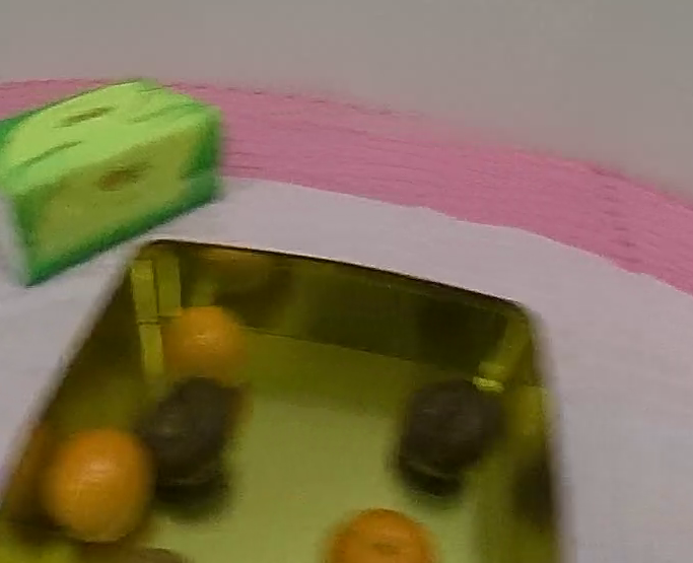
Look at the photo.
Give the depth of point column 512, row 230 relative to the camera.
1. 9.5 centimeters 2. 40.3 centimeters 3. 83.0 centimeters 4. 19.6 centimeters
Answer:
2.
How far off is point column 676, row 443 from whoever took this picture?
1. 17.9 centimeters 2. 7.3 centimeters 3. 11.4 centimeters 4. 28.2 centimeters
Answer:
4.
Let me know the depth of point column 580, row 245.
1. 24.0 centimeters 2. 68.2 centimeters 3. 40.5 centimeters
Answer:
3.
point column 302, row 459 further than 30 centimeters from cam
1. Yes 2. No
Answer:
2.
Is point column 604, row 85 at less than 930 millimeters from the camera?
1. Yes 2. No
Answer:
1.
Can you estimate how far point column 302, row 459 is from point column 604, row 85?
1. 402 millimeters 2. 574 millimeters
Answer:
1.
